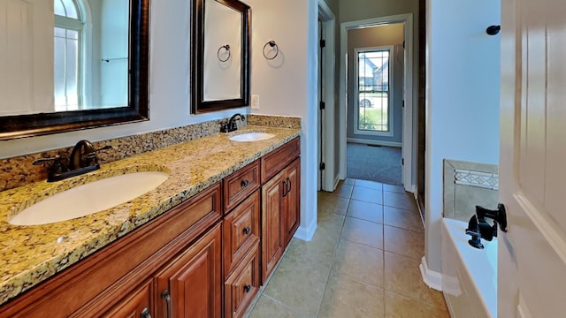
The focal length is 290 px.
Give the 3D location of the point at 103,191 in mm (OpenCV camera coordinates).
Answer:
(-697, 126, 1114)

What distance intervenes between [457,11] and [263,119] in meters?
1.48

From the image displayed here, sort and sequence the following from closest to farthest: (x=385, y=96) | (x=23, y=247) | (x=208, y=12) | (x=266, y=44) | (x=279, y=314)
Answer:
(x=23, y=247), (x=279, y=314), (x=208, y=12), (x=266, y=44), (x=385, y=96)

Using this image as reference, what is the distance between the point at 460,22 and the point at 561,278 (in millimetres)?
1624

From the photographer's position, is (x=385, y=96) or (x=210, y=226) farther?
(x=385, y=96)

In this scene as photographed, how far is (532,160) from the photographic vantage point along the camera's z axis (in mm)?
541

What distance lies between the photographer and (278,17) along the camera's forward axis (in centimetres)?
227

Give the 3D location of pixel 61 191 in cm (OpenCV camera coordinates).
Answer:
(-76, 11, 99)

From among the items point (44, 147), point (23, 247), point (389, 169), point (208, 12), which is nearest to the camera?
point (23, 247)

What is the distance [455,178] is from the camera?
1.70 metres

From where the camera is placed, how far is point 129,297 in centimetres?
75

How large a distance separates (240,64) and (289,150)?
2.72ft

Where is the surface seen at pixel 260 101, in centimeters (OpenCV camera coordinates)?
(-19, -49, 242)

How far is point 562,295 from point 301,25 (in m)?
2.19

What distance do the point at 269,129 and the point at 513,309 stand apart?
1877 mm

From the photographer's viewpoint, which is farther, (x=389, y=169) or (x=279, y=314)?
(x=389, y=169)

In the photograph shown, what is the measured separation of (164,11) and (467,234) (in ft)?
6.55

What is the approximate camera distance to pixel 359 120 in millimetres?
6781

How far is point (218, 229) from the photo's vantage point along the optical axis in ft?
3.84

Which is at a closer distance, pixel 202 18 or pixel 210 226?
pixel 210 226

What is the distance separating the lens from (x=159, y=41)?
1524 millimetres

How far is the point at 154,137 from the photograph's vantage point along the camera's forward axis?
5.00ft

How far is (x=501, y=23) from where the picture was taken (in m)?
0.71
